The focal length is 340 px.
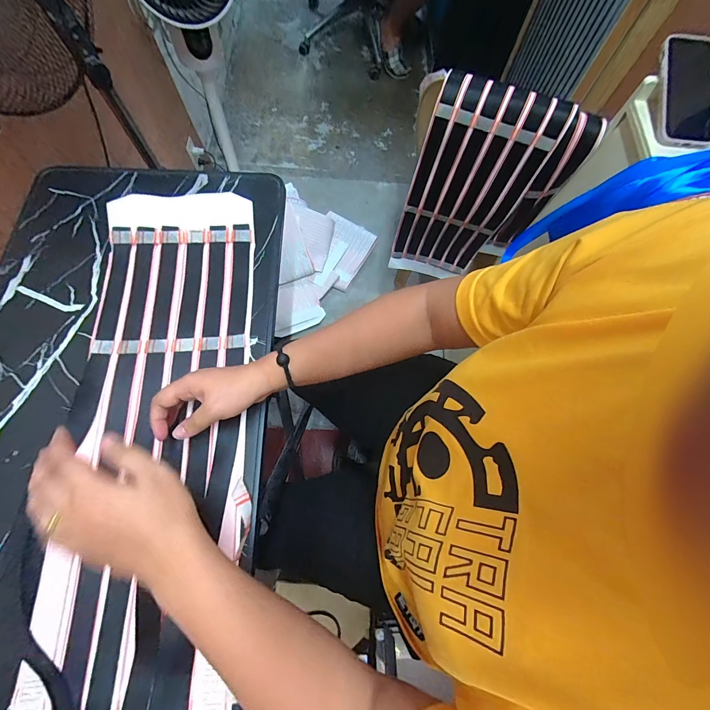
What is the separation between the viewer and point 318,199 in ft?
4.568

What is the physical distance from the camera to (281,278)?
3.913 ft

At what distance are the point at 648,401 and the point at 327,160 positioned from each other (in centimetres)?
165.8

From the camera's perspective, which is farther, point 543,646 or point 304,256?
point 304,256

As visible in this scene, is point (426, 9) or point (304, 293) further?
point (426, 9)

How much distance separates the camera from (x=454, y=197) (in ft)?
2.357

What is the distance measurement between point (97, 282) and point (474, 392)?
537 millimetres

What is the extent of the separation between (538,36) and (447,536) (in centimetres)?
204.3

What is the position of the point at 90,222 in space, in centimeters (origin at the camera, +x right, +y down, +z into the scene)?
(-41.4, -20.7, 52.7)

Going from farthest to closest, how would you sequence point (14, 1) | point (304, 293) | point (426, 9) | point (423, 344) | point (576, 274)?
point (426, 9)
point (304, 293)
point (14, 1)
point (423, 344)
point (576, 274)

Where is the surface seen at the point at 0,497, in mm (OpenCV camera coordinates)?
(-410, 165, 390)

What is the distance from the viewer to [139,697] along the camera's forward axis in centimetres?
34.3

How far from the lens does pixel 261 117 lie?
159.4 cm

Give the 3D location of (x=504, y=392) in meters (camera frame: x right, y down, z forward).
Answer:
(0.113, 0.028, 0.256)

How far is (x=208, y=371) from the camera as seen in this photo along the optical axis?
38.1 centimetres

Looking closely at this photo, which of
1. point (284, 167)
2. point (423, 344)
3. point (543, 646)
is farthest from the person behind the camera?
point (284, 167)

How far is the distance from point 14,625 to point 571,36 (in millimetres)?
2039

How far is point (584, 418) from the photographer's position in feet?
0.680

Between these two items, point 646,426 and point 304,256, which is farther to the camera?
point 304,256

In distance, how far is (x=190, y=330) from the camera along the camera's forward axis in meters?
0.468

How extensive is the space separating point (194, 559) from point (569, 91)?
1808mm

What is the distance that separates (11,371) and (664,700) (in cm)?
66.3

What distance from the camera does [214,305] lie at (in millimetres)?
489
